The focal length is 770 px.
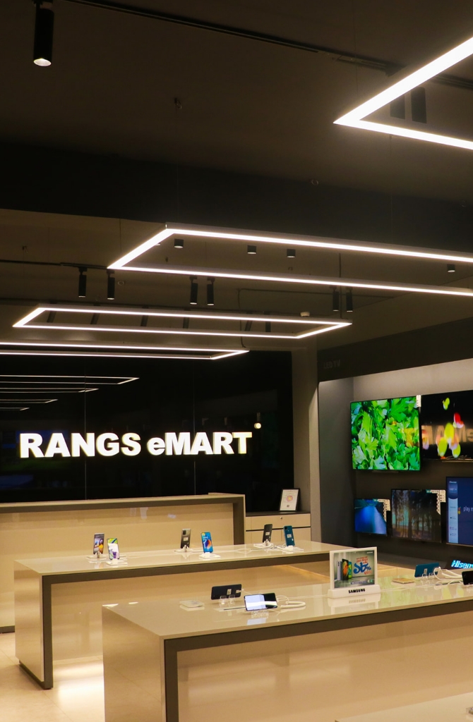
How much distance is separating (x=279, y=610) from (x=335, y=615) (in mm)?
317

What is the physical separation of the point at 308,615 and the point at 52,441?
6.27 metres

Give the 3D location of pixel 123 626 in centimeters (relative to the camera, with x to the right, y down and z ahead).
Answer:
(-59, 139, 400)

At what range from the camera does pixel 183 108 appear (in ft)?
14.5

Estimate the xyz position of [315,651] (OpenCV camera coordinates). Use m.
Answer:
(0.42, 1.56, 4.09)

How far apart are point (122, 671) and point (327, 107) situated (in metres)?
3.32

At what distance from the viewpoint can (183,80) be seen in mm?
4094

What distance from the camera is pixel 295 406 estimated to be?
36.5ft

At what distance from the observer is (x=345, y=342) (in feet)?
33.0

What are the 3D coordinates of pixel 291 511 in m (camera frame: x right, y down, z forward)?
(0.76, 2.10, 10.65)

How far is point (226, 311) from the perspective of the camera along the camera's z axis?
644 centimetres

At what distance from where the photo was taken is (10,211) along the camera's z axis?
4848 millimetres

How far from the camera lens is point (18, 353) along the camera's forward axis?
26.5 feet

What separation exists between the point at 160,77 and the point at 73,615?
14.6 ft

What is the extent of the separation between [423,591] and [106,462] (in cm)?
600

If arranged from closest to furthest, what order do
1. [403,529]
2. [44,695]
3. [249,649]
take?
[249,649] < [44,695] < [403,529]

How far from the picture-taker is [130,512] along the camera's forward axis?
8.08 m

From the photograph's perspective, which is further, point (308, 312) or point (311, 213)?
point (308, 312)

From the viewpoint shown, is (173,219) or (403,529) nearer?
(173,219)

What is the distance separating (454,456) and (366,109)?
6533mm

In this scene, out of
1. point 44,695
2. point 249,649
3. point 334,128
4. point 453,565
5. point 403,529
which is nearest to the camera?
point 249,649

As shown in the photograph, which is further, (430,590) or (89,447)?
(89,447)

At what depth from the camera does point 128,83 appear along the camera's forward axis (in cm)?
410
